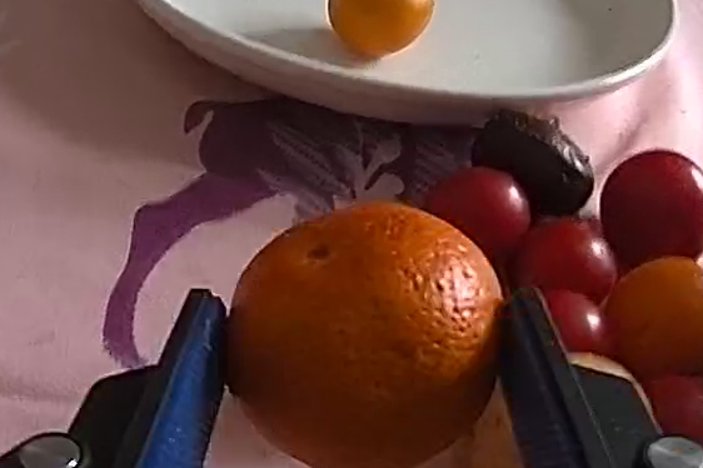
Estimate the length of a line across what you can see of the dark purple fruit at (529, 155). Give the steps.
Physical span ≈ 4.0 cm
Opposite edges: (487, 120), (587, 202)
Apparent span = √((587 - 487)² + (202 - 120)²) = 129 px
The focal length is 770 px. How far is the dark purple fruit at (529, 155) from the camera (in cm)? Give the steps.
Distance from the camera = focal length · physical span / apparent span = 770 · 4.0 / 129 = 23.9 cm
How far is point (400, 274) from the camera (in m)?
0.11
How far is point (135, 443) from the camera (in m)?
0.08
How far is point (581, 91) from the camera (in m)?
0.25
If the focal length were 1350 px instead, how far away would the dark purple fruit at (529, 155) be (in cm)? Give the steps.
Distance from the camera = focal length · physical span / apparent span = 1350 · 4.0 / 129 = 41.9 cm
